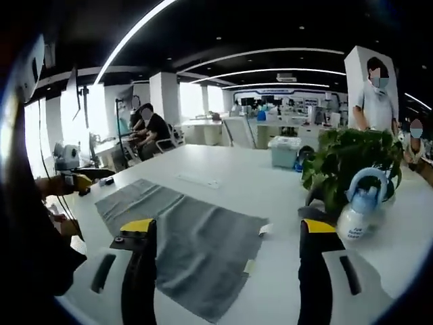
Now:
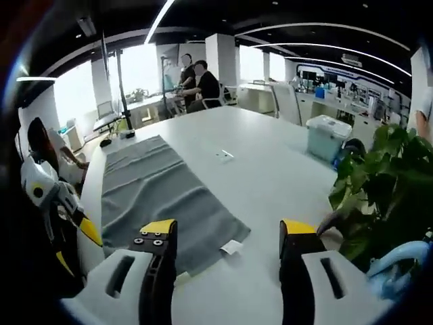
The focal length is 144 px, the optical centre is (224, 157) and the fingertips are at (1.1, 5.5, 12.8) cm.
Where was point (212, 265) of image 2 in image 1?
[260, 247]
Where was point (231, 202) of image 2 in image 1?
[243, 209]
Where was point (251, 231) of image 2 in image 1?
[269, 217]
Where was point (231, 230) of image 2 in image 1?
[257, 224]
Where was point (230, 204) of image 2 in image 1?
[244, 210]
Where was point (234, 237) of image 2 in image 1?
[262, 225]
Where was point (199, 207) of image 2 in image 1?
[224, 219]
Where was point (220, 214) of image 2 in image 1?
[243, 218]
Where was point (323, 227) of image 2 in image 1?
[308, 201]
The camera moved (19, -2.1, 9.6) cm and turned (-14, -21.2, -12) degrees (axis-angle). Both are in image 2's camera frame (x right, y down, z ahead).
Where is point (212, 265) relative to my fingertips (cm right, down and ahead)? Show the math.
In image 1: (260, 247)
Lens distortion: too large to triangulate
Estimated depth ≈ 21.0 cm
Right of the camera ≈ -2.4 cm
Down from the camera ≈ 20.1 cm
From the fingertips = (right, down, depth) − fingertips = (-2.4, 20.1, 21.0) − (1.1, 5.5, 12.8) = (-3.5, 14.6, 8.2) cm
Between the fingers? no
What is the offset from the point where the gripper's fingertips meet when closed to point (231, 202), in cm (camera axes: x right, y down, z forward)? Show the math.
In image 1: (243, 209)
Lens distortion: small
Without the rotation = (243, 209) rotated by (14, 21.2, 12) degrees = (291, 184)
Parallax in x = 291 − 231 = 60 px
Pixels from centre = 291 − 224 = 67 px
Depth = (focal length × move right − pixels from centre × move ahead) / parallax = (144 × 19 − 67 × 9.6) / 60 = (2736 − 643.2) / 60 = 2092.8 / 60 = 34.9 cm
Right of the camera ≈ 1.5 cm
Down from the camera ≈ 11.2 cm
From the fingertips = (right, down, depth) − fingertips = (1.5, 11.2, 34.9) − (1.1, 5.5, 12.8) = (0.4, 5.7, 22.1) cm
Between the fingers? no
